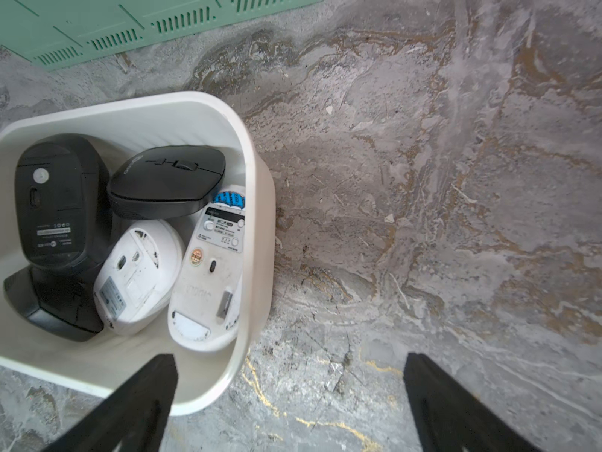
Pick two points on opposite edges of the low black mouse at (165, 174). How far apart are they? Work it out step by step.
Actual size ~ 5.1 cm
Endpoints: (164, 146), (168, 218)
Apparent size = sqrt((168 - 164)**2 + (218 - 146)**2) = 72 px
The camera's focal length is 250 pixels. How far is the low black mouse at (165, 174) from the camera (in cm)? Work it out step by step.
Distance = focal length * actual size / apparent size = 250 * 5.1 / 72 = 17.7 cm
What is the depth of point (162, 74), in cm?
24.0
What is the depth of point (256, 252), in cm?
12.9
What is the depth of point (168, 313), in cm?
17.4
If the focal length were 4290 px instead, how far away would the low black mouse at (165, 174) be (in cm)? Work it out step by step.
Distance = focal length * actual size / apparent size = 4290 * 5.1 / 72 = 303.9 cm
